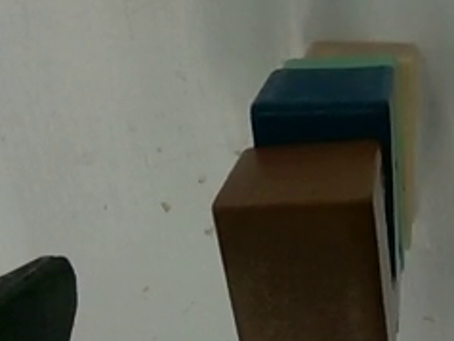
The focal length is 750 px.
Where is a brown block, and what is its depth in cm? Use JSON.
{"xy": [300, 216], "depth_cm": 13.3}
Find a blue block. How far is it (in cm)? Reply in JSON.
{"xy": [304, 105], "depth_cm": 15.5}
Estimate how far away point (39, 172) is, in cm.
23.5
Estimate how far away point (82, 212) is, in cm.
24.0
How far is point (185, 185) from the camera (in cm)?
23.2
